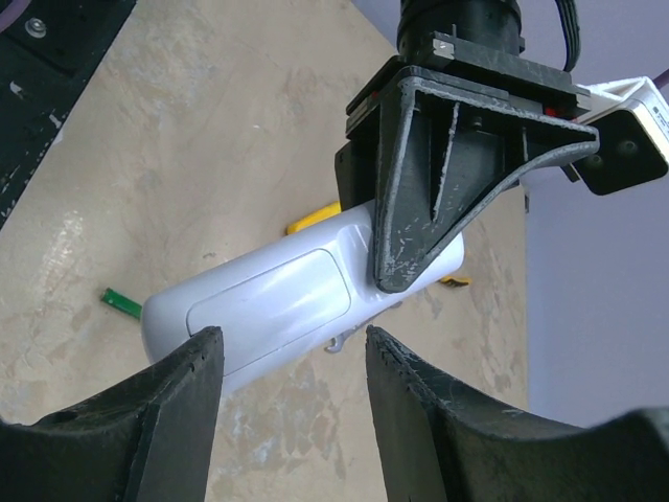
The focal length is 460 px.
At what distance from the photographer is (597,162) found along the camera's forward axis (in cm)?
24.8

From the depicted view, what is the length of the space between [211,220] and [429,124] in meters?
0.241

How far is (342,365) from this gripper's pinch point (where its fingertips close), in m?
0.316

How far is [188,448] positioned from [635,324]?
0.758 meters

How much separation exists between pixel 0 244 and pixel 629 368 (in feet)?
2.490

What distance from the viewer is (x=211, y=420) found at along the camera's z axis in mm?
115

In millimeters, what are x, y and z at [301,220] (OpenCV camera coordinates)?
(-33, -30, 446)

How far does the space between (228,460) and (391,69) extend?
0.986ft

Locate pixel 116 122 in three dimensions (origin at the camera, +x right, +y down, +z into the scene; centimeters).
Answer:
(-17.1, -10.0, 34.3)

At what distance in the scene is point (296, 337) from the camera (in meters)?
0.169

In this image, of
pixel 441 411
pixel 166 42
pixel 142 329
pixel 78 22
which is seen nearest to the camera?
pixel 441 411

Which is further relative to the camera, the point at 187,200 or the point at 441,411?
the point at 187,200

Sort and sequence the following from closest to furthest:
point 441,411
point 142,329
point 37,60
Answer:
point 441,411 < point 142,329 < point 37,60

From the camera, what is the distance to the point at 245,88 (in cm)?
44.6

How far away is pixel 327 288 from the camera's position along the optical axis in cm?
17.5

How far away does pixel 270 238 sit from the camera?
0.425 metres

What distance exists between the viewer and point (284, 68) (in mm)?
493

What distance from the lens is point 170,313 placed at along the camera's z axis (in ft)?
0.505

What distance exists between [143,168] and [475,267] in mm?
496

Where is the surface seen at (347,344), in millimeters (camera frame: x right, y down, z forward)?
(12, 95, 463)

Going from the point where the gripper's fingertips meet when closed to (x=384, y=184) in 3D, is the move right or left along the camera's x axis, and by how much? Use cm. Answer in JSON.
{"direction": "right", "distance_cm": 3.2}

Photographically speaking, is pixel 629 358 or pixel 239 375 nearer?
pixel 239 375

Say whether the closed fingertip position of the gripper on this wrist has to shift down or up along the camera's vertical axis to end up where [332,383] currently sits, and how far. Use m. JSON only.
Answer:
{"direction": "down", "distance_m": 0.099}

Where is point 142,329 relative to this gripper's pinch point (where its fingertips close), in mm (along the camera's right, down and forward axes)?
(-57, 0, 12)

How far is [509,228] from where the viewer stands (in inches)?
31.65

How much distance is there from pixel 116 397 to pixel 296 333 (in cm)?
9.2

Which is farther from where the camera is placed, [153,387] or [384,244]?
[384,244]
